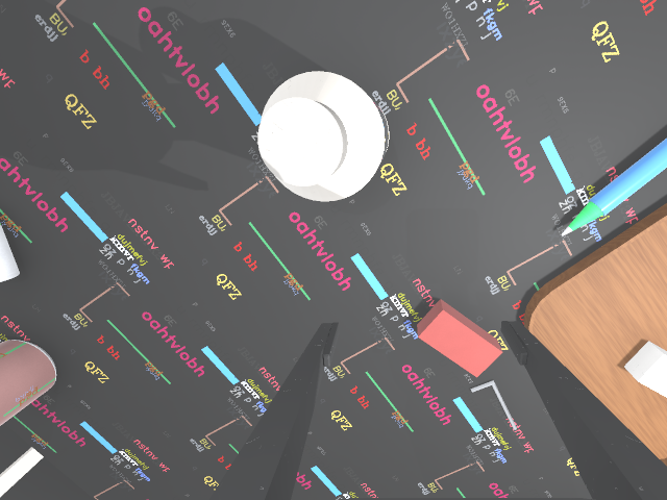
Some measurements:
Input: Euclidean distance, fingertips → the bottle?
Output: 80 millimetres
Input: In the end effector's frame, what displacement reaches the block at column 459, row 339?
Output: 38 millimetres right / 68 millimetres down / 105 millimetres forward
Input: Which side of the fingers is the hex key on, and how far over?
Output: 78 millimetres right
